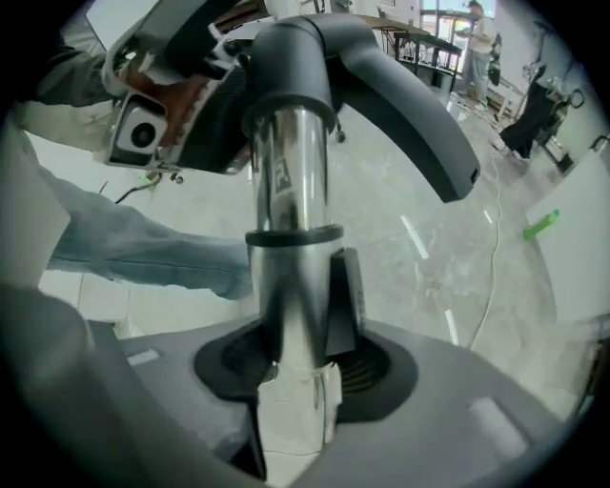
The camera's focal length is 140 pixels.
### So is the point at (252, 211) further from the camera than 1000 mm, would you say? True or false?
false

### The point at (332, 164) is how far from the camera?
601 mm

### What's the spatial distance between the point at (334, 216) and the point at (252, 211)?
338 mm

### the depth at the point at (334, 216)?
498 mm

